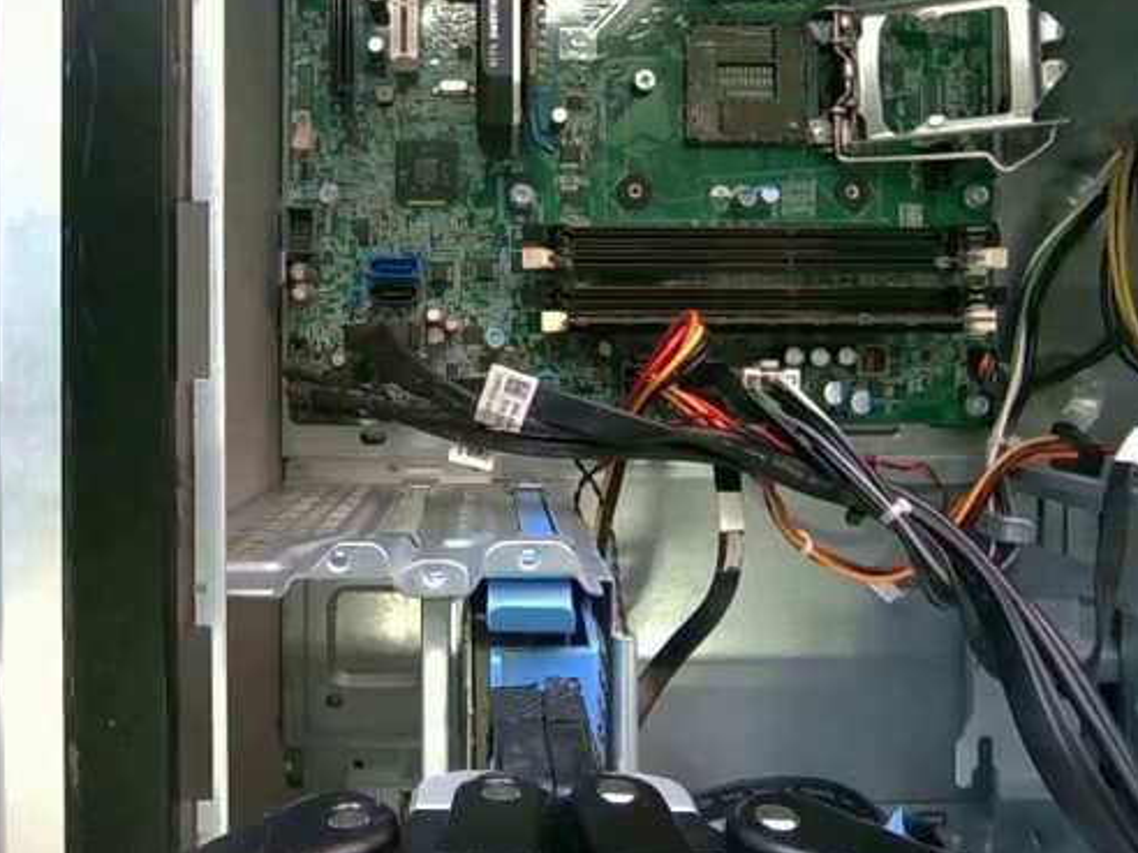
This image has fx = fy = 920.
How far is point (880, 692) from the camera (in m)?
0.33
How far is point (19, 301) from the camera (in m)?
0.33
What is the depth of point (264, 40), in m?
0.29
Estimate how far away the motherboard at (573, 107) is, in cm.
31.0
